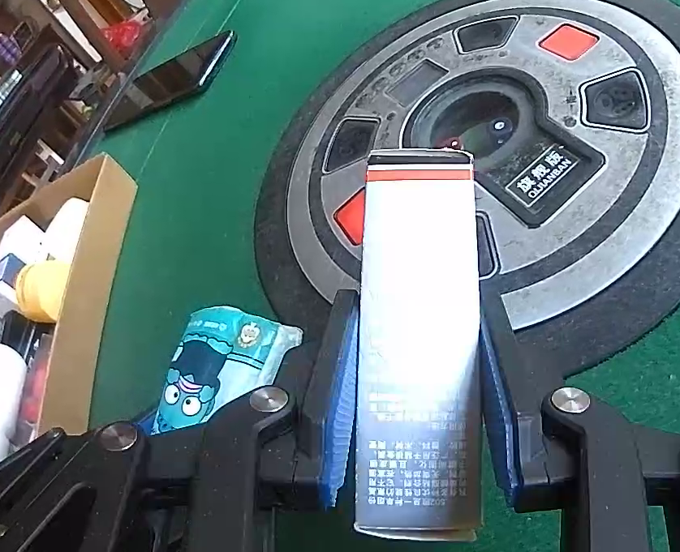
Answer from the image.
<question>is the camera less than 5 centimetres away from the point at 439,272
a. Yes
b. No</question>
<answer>b</answer>
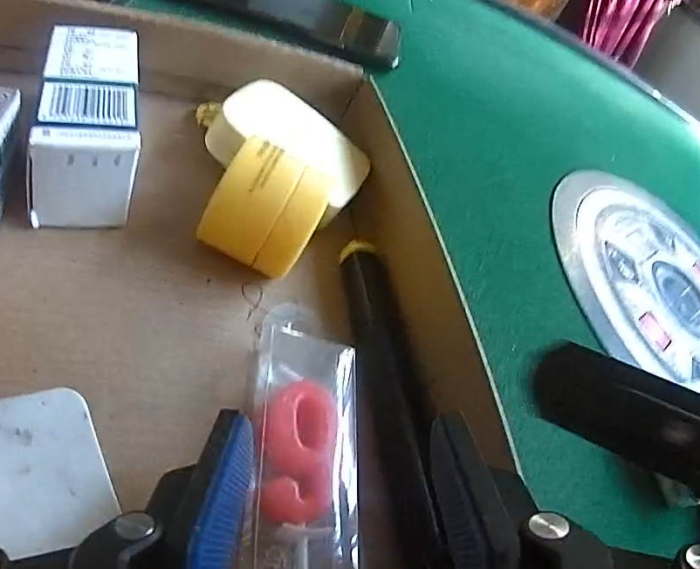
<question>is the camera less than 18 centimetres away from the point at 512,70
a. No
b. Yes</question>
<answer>a</answer>
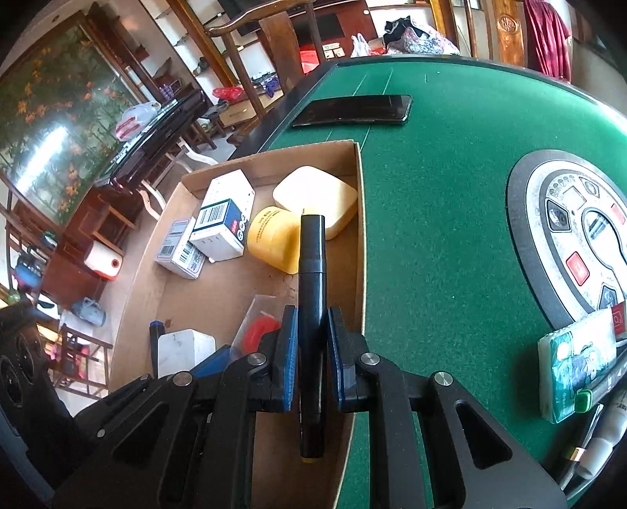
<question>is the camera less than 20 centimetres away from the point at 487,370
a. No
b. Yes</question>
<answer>b</answer>
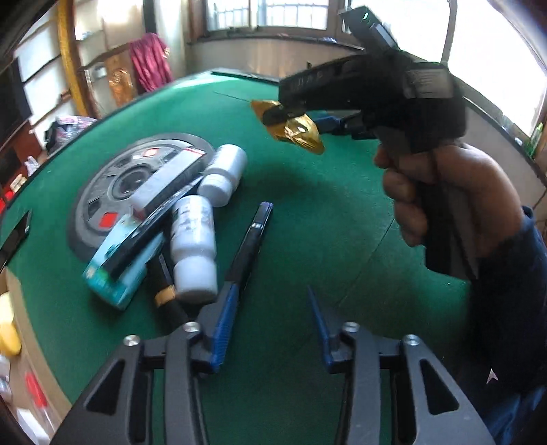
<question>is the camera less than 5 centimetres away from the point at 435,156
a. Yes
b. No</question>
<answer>b</answer>
